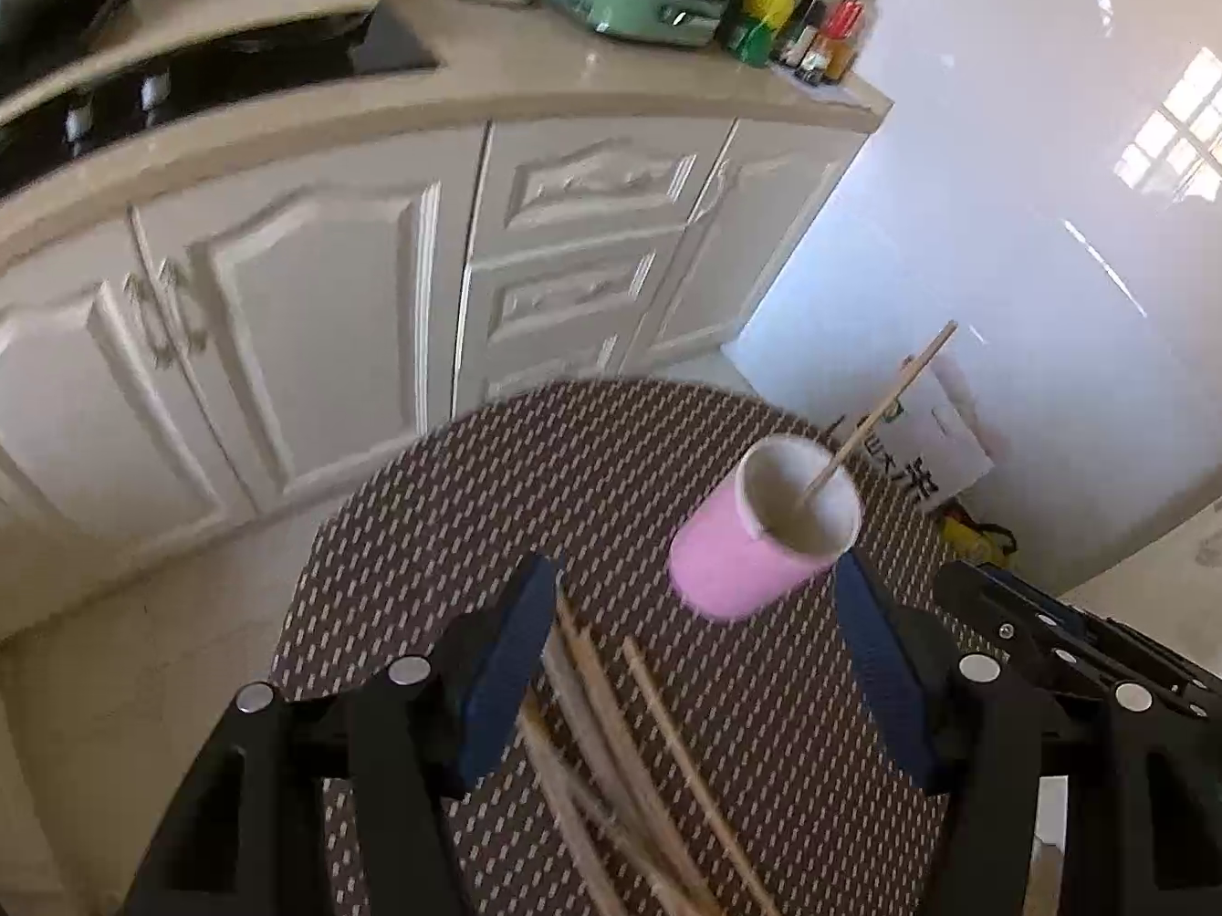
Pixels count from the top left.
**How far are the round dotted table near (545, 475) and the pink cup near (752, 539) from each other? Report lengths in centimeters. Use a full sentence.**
The direct distance between the round dotted table and the pink cup works out to 16.0 centimetres.

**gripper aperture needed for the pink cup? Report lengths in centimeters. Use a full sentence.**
The width of the pink cup is 7.3 centimetres.

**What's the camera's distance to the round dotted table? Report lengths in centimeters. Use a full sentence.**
The image puts the round dotted table at a depth of 37.3 centimetres.

